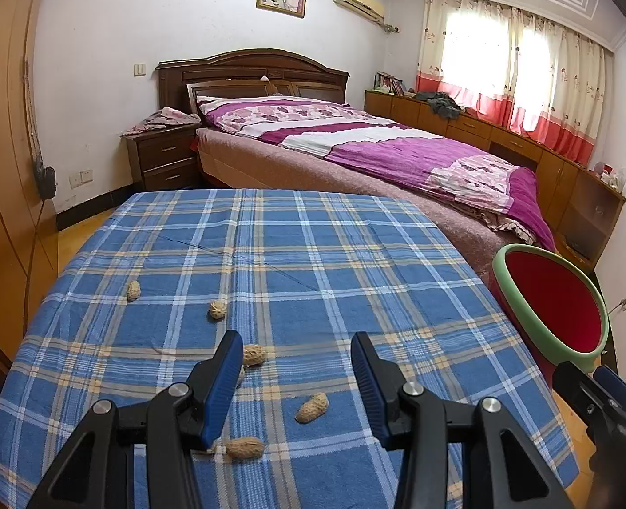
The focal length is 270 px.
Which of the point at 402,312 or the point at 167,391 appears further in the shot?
the point at 402,312

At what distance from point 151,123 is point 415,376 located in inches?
72.98

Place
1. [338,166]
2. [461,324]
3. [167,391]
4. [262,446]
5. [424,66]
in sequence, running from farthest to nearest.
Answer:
[424,66] → [338,166] → [461,324] → [262,446] → [167,391]

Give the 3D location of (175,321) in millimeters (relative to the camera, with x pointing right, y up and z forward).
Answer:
(-128, -62, 226)

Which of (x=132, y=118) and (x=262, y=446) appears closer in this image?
(x=262, y=446)

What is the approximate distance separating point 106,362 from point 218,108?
6.102ft

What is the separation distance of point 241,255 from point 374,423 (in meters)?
0.273

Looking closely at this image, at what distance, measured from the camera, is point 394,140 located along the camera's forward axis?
147.7 centimetres

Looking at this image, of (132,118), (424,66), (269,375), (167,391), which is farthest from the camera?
(424,66)

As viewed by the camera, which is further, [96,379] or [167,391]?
[96,379]

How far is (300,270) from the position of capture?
0.310 meters

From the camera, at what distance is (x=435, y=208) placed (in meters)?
0.786

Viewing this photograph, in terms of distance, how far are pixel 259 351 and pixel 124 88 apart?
1992 mm

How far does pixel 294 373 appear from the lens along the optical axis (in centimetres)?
20.1

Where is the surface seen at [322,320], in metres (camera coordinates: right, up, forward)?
(0.009, -0.062, 0.251)

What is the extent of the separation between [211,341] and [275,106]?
2.028 m

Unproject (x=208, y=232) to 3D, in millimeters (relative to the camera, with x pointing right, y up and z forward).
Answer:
(-142, 31, 355)

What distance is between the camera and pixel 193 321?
230mm

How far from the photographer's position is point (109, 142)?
1.349 meters

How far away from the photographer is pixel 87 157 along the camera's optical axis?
4.142 ft

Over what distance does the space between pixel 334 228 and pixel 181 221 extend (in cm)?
23.0

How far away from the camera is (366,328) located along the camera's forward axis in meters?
0.248

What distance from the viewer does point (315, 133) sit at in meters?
1.303
